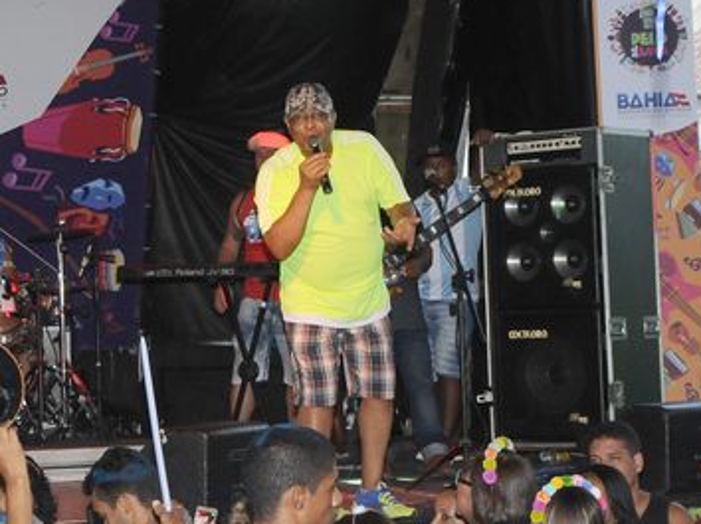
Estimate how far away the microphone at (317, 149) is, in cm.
930.0
